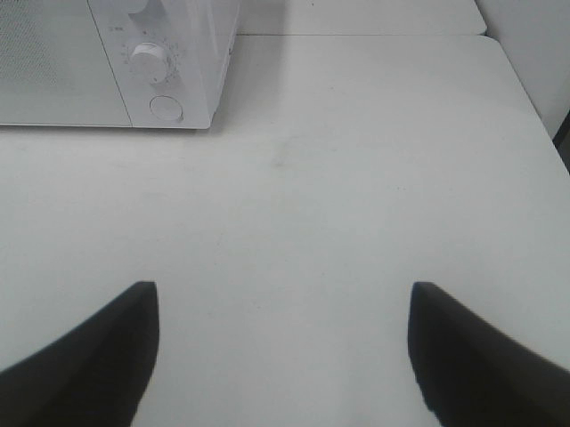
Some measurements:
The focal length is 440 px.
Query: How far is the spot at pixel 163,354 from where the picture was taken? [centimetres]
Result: I'd estimate 35.7 centimetres.
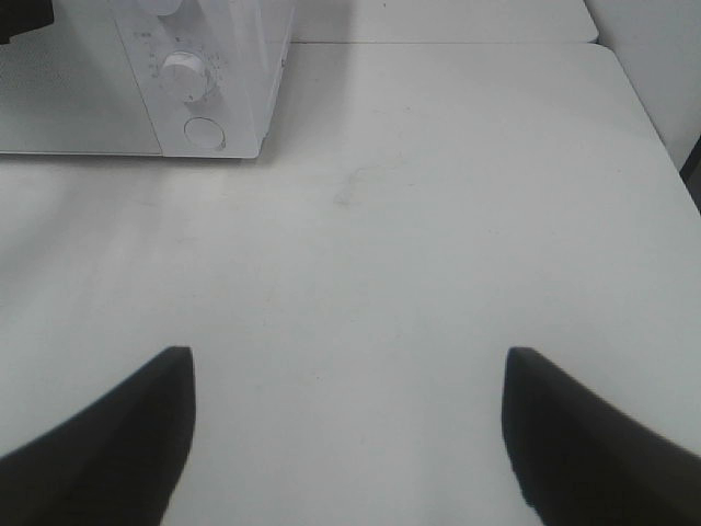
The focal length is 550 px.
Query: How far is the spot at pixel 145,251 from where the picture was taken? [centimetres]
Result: I'd estimate 46.6 centimetres.
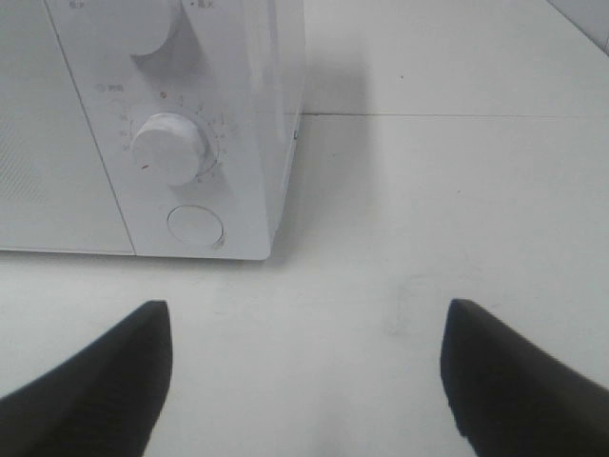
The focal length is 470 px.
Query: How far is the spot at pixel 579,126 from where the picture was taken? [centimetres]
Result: I'd estimate 49.2 centimetres.
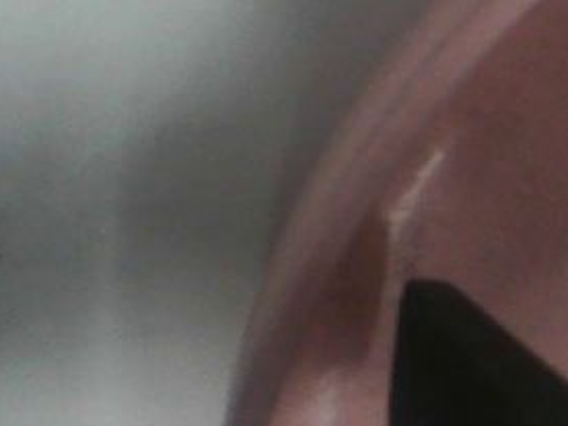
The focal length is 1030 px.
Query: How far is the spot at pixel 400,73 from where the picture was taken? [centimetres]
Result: I'd estimate 12.6 centimetres.
